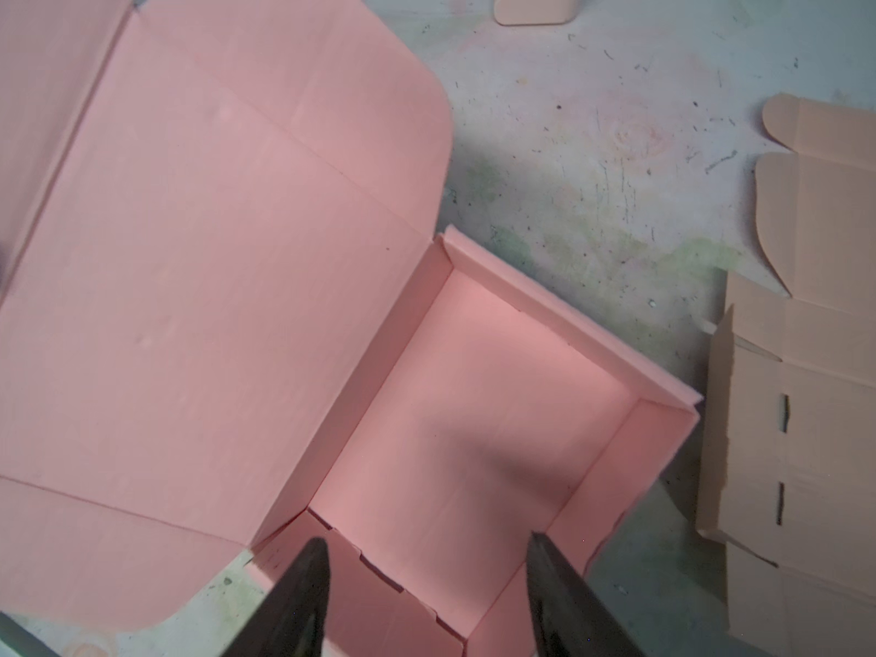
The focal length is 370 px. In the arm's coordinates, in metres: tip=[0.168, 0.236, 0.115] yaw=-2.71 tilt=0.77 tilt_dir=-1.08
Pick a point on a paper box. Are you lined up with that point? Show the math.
Paper box: at (820, 453)
Where the gripper would land, going straight down: (428, 514)
Offset right in the image ≈ 0.209 m
Offset up in the image ≈ 0.028 m
Image right, in the arm's axes = (cos(yaw), sin(yaw)) = (cos(-2.71), sin(-2.71)) = (-0.908, -0.418)
Image up, in the arm's axes = (-sin(yaw), cos(yaw)) = (0.418, -0.908)
Move = offset right * image right + offset up * image up = 0.209 * (-0.908, -0.418) + 0.028 * (0.418, -0.908) = (-0.178, -0.113) m
New position = tip + move = (0.168, 0.236) + (-0.178, -0.113) = (-0.010, 0.123) m
Length of the move = sqrt((-0.178)^2 + (-0.113)^2) = 0.211 m
Lined up (within 0.02 m)? 0.211 >= 0.02, so no
